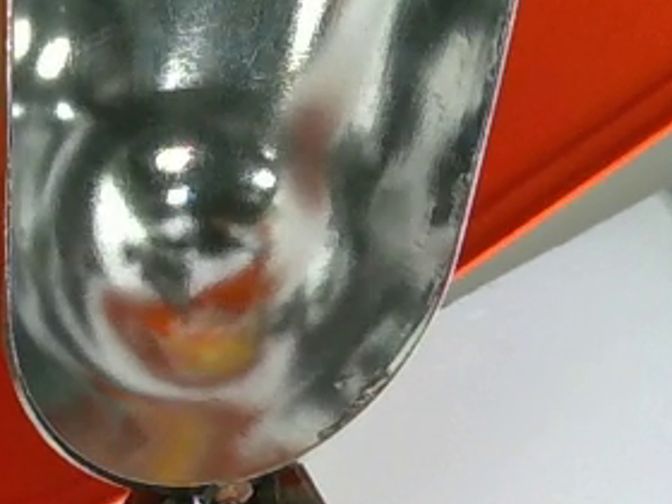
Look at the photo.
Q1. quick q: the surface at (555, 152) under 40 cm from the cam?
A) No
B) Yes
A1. B)

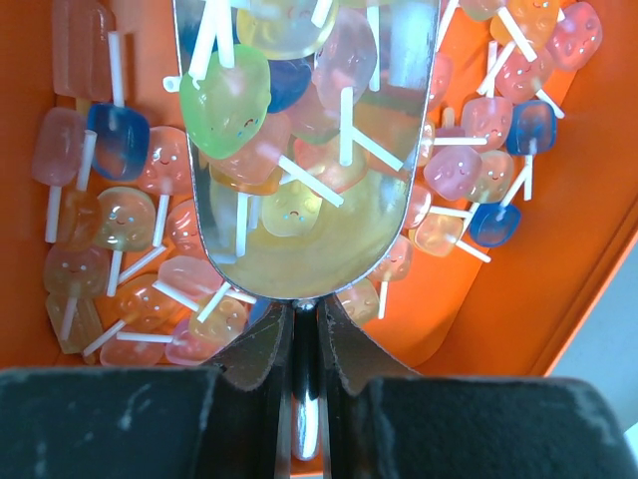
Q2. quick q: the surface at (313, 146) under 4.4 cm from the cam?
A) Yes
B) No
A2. B)

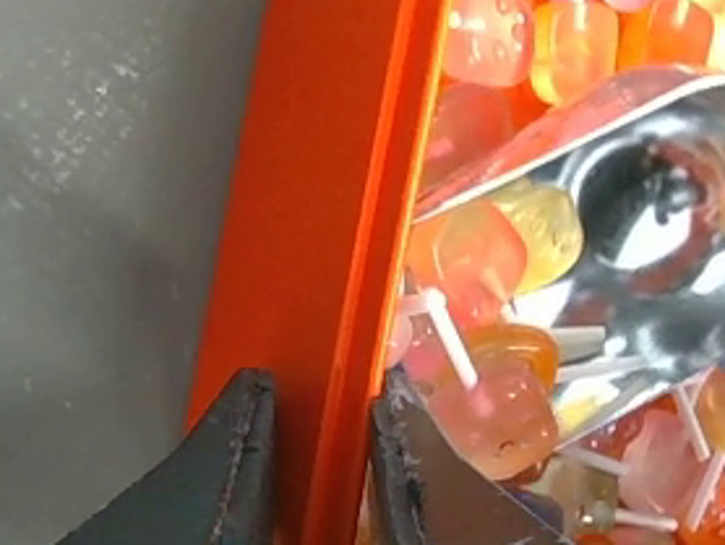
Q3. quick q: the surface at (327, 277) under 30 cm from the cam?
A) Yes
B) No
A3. A)

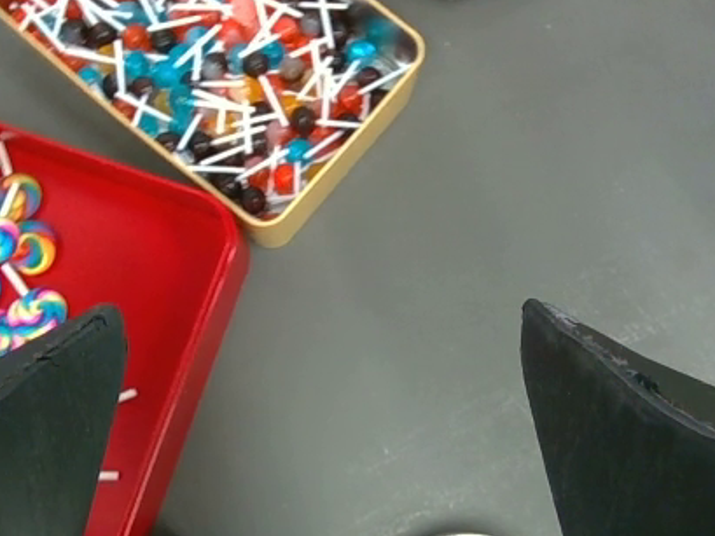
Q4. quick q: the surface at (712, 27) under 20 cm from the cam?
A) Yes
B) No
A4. B)

